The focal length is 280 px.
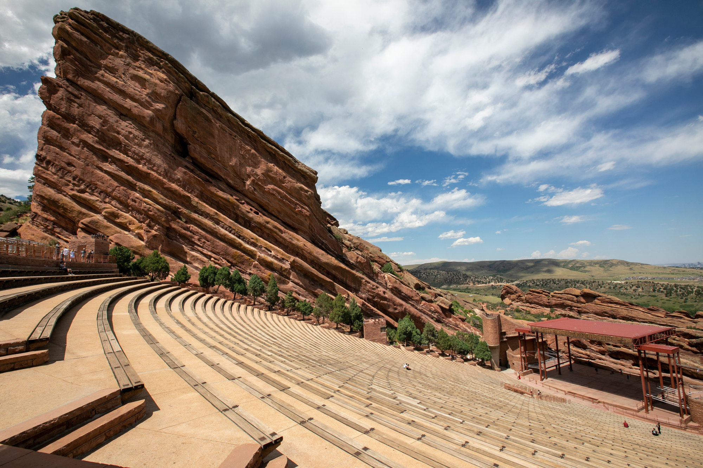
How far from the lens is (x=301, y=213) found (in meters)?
32.9

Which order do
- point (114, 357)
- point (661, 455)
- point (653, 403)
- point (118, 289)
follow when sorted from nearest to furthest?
point (114, 357) < point (661, 455) < point (118, 289) < point (653, 403)

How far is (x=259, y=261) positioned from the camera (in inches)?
1154

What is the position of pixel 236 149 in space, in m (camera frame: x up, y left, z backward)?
(9.24, 12.57, -30.48)

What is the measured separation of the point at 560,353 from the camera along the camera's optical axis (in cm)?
3228

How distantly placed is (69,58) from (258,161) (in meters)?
17.3

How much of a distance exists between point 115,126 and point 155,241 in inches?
445

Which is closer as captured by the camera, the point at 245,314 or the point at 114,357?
the point at 114,357

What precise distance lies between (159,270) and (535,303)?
6166 centimetres

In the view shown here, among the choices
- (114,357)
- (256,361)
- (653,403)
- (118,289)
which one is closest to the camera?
(114,357)

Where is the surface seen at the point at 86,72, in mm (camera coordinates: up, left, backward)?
(14503, 23814, -25141)

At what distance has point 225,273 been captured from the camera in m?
25.2

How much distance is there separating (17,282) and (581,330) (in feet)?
106

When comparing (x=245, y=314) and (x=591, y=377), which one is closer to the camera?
(x=245, y=314)

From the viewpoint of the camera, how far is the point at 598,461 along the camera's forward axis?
5.50m

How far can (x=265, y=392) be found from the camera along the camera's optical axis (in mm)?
4910

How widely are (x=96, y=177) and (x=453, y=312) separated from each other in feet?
155

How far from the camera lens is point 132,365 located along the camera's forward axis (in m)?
5.12

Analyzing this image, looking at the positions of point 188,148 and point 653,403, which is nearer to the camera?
point 653,403

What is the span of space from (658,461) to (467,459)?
30.0ft

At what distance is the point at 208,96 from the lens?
29.3 meters

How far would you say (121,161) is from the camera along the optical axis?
25.5 metres

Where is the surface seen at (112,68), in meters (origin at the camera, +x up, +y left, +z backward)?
(15.27, 22.05, -25.84)
